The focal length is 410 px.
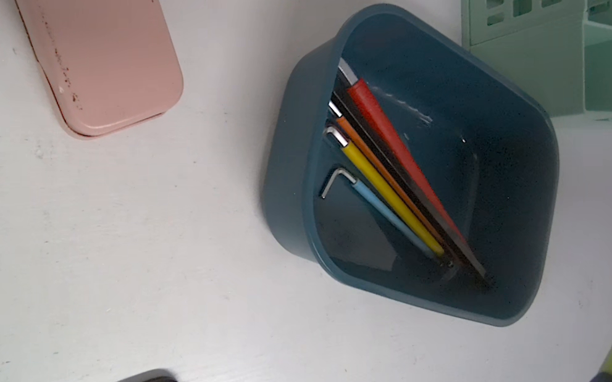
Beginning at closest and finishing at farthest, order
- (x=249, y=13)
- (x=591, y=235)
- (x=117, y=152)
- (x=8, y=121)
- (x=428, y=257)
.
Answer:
(x=8, y=121), (x=117, y=152), (x=249, y=13), (x=428, y=257), (x=591, y=235)

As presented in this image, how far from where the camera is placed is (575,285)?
56.9cm

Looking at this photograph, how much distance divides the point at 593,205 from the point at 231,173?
19.28 inches

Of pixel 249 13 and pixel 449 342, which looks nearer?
pixel 249 13

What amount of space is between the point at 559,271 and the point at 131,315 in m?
0.486

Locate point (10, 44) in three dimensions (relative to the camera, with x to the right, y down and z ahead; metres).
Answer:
(-0.158, -0.075, 0.193)

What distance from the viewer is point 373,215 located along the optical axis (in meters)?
0.361

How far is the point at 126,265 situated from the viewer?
0.771 ft

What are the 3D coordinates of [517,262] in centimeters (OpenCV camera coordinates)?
(16.1, 5.4, 38.8)

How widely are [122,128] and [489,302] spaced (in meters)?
0.302

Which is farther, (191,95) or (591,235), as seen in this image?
(591,235)

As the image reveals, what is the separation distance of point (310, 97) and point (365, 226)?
13.5cm

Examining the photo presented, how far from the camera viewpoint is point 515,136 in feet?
1.314

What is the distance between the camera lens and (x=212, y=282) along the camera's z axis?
0.892 ft

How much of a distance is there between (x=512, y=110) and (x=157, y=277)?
30.3 cm

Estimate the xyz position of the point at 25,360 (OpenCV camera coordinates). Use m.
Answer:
(-0.154, 0.089, 0.199)

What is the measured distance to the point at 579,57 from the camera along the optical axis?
1.233 ft

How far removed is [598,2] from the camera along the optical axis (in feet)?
1.439

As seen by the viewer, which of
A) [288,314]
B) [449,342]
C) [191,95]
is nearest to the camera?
[191,95]

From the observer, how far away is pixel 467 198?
0.428 meters

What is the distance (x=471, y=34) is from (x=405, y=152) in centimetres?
15.6

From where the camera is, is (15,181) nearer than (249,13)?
Yes

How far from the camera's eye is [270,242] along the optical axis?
301 mm
